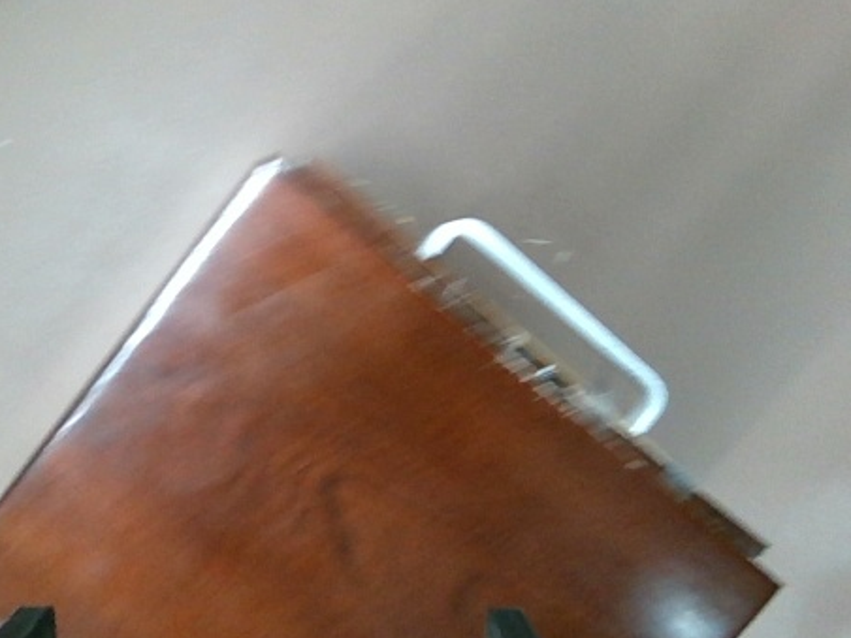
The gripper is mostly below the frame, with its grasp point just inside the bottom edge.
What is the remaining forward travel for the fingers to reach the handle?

38.8 cm

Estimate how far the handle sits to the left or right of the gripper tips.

right 12.4 cm

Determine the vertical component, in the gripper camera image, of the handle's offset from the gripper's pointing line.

up 11.8 cm

